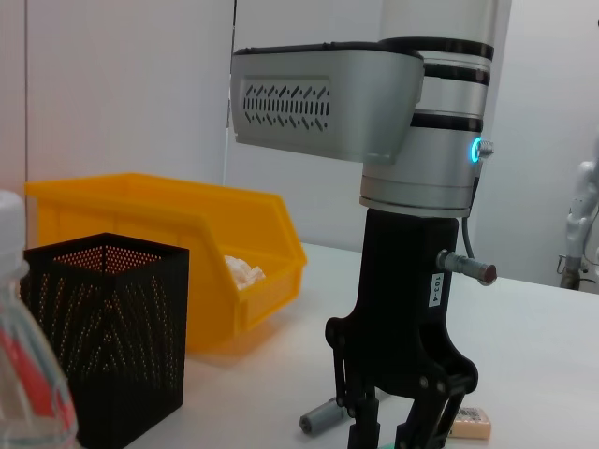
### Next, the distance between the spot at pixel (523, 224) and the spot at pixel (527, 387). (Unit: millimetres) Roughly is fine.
2042 millimetres

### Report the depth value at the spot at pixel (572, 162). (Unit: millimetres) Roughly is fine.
2260 millimetres

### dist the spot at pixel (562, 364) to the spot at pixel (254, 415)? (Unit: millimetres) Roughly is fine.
300 millimetres

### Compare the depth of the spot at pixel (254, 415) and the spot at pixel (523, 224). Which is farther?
The spot at pixel (523, 224)

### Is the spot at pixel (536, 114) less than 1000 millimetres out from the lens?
Nope

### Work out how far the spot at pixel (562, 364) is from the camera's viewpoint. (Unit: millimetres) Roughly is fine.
520 millimetres

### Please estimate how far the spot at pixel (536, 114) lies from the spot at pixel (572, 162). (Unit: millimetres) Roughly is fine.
233 millimetres

